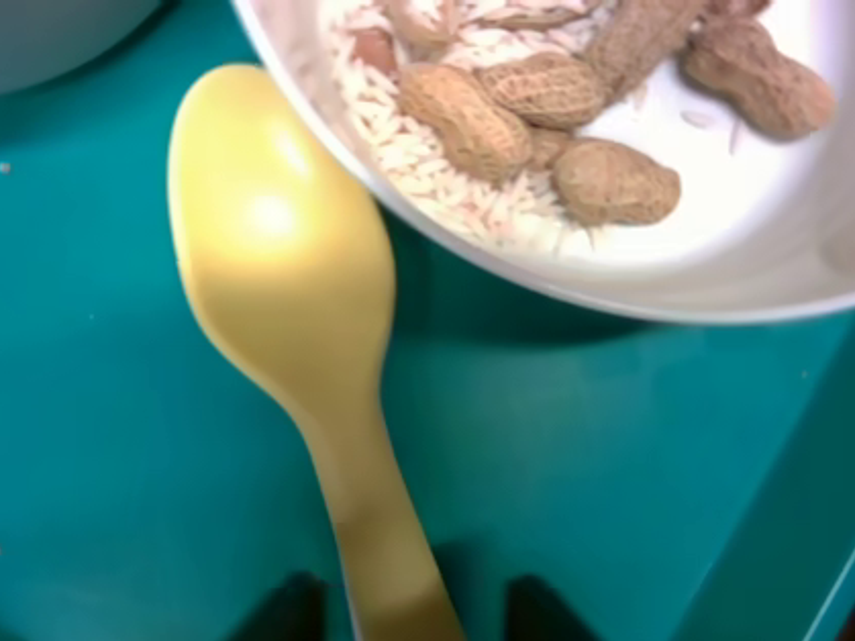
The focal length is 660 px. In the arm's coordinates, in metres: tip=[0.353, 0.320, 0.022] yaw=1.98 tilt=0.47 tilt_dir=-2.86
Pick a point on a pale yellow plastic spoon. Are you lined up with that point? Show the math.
Pale yellow plastic spoon: pixel (280, 233)
Where the gripper would land: (409, 603)
Gap right in the image: about -0.021 m
Gap up in the image: about 0.056 m
Image right, in the arm's axes = (cos(yaw), sin(yaw)) = (cos(1.98), sin(1.98)) = (-0.398, 0.917)
Image up, in the arm's axes = (-sin(yaw), cos(yaw)) = (-0.917, -0.398)
Move = gap right * image right + gap up * image up = -0.021 * (-0.398, 0.917) + 0.056 * (-0.917, -0.398) = (-0.043, -0.042) m
Target = tip + move = (0.353, 0.320) + (-0.043, -0.042) = (0.310, 0.278) m
Distance to move = sqrt((-0.043)^2 + (-0.042)^2) = 0.060 m
Lined up (within 0.02 m)? 0.060 >= 0.02, so no
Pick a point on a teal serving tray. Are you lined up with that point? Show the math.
Teal serving tray: pixel (674, 468)
Where the gripper would land: (409, 603)
Gap right in the image: about 0.051 m
Gap up in the image: about 0.017 m
Image right, in the arm's axes = (cos(yaw), sin(yaw)) = (cos(1.98), sin(1.98)) = (-0.398, 0.917)
Image up, in the arm's axes = (-sin(yaw), cos(yaw)) = (-0.917, -0.398)
Move = gap right * image right + gap up * image up = 0.051 * (-0.398, 0.917) + 0.017 * (-0.917, -0.398) = (-0.036, 0.040) m
Target = tip + move = (0.353, 0.320) + (-0.036, 0.040) = (0.317, 0.360) m
Distance to move = sqrt((-0.036)^2 + 0.040^2) = 0.054 m
Lined up (within 0.02 m)? 0.054 >= 0.02, so no
